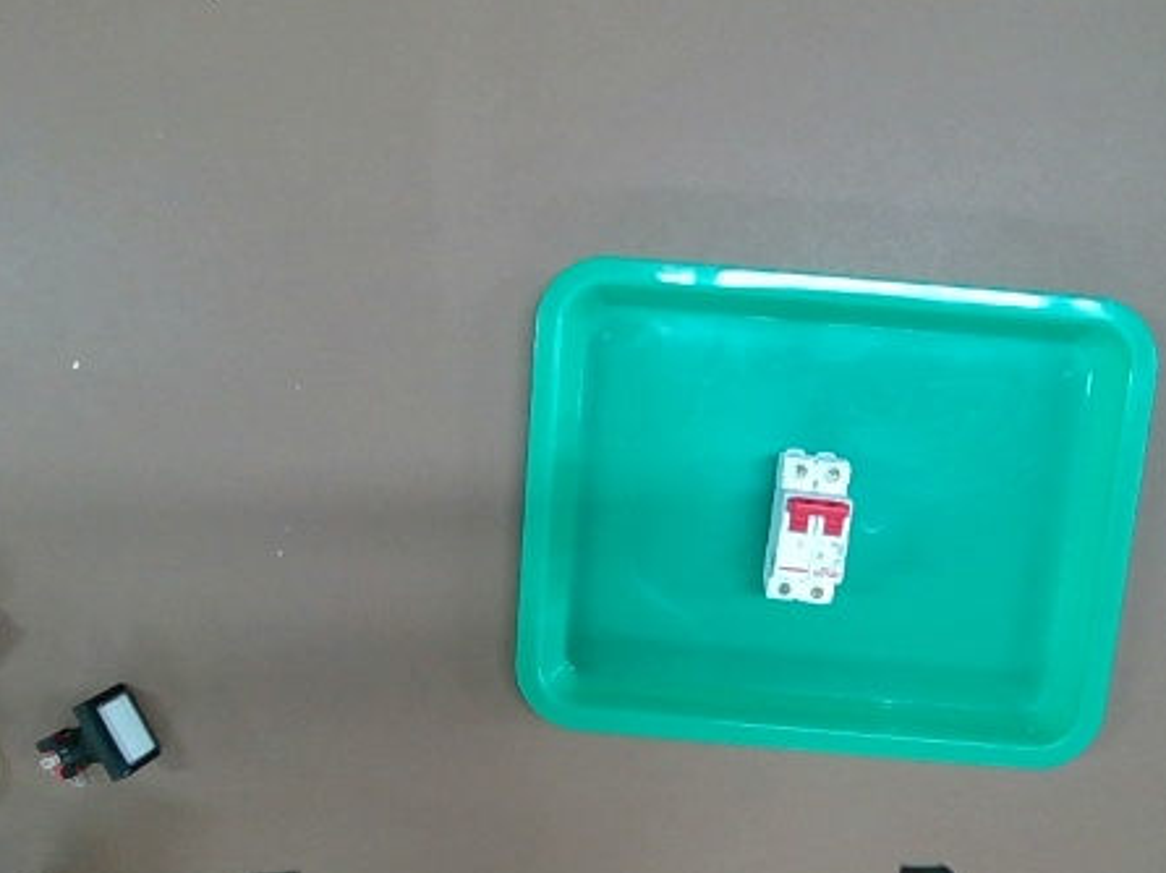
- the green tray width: 33.3 cm.
